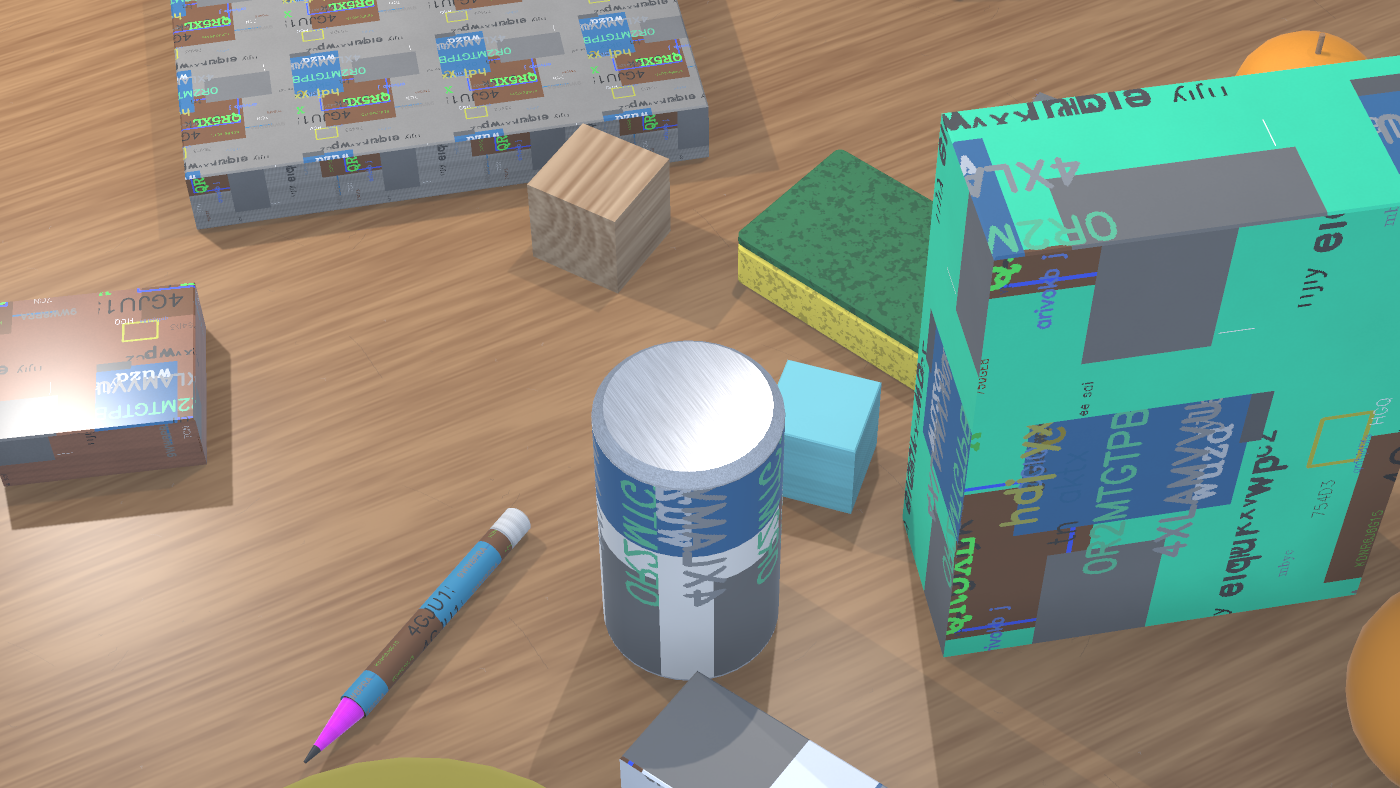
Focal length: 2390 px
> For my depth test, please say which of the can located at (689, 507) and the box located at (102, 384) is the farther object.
The box.
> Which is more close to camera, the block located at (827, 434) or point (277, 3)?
The block located at (827, 434).
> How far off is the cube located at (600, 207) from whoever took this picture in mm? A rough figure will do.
983 millimetres.
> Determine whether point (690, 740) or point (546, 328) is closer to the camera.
Point (690, 740).
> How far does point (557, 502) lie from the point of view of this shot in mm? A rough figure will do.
938 millimetres.
